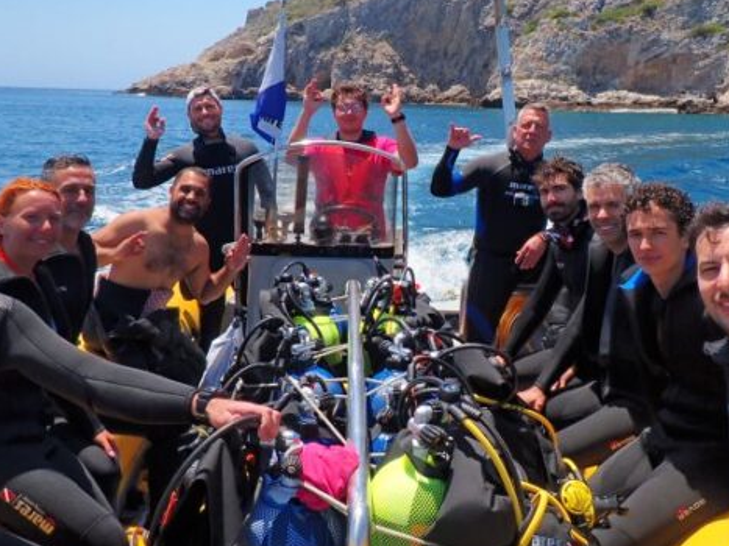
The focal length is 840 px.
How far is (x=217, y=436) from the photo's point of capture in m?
2.50

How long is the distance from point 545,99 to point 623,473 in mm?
64264

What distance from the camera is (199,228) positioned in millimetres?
6402

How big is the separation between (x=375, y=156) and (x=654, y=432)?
2833 mm

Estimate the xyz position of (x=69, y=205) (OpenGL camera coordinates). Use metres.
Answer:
(-1.56, 0.36, -4.43)

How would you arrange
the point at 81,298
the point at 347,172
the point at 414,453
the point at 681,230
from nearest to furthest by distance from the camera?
1. the point at 414,453
2. the point at 681,230
3. the point at 81,298
4. the point at 347,172

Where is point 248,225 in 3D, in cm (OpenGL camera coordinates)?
(-81, 34, -588)

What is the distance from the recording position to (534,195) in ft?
19.7

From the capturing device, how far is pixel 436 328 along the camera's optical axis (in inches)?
167

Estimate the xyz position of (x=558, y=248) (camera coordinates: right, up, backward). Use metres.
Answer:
(1.19, 0.15, -5.17)

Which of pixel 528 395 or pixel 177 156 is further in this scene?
pixel 177 156

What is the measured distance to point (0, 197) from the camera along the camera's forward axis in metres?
3.59

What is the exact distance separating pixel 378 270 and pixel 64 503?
8.96ft

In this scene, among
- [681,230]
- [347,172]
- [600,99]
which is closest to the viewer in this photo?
[681,230]

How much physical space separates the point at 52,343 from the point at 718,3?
2711 inches

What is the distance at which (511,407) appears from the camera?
3.77 m

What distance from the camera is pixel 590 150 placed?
91.7ft

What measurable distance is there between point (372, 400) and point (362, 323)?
2.00ft

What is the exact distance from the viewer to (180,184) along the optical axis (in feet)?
16.4

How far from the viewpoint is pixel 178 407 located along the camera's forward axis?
2701mm

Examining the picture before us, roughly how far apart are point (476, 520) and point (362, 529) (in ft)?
1.37
